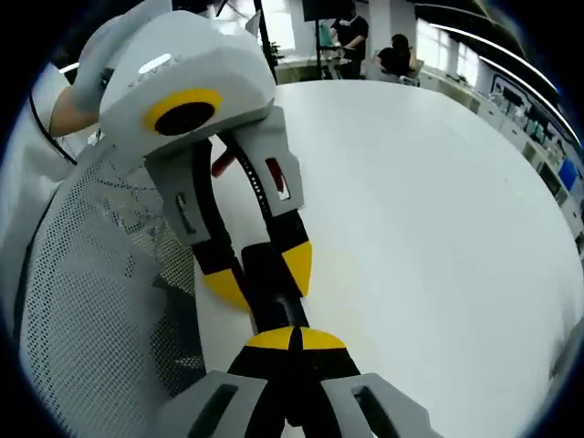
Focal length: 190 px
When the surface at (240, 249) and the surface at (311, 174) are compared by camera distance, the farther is the surface at (311, 174).
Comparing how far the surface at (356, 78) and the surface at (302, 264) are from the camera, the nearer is the surface at (302, 264).
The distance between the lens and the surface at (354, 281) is 15.9 cm.
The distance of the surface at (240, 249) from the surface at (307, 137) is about 22.3 cm.
